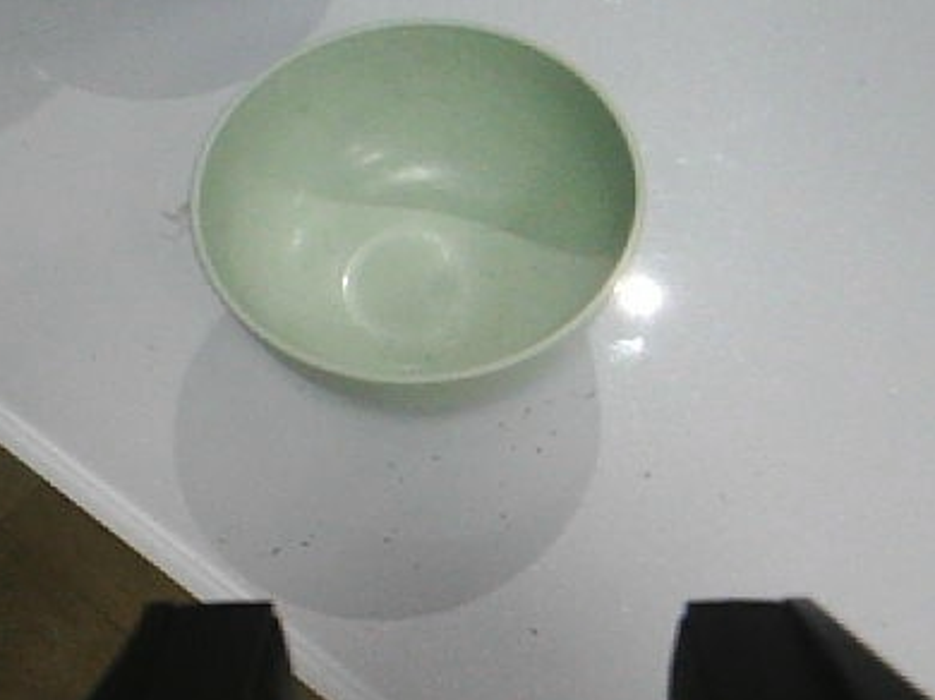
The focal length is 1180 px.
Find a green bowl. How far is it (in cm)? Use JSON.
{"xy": [420, 195], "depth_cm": 40.2}
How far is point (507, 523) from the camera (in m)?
0.360
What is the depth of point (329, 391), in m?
0.381
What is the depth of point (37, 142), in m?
0.436
